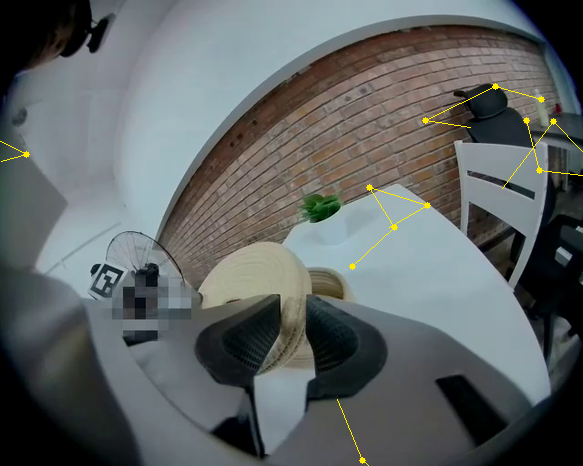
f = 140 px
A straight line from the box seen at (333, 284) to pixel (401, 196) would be 46 centimetres long.
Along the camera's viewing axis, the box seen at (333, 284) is 20 centimetres out.
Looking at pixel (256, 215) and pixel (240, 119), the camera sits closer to pixel (240, 119).
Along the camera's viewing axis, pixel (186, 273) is 188 centimetres out.
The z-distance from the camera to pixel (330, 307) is 8 centimetres.
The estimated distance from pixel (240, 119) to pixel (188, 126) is 34 centimetres.
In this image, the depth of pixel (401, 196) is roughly 43 centimetres.
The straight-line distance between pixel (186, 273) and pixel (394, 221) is 265 centimetres.
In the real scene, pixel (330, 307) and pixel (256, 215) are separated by 87 centimetres, point to point.
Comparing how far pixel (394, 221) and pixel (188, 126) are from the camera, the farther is pixel (188, 126).
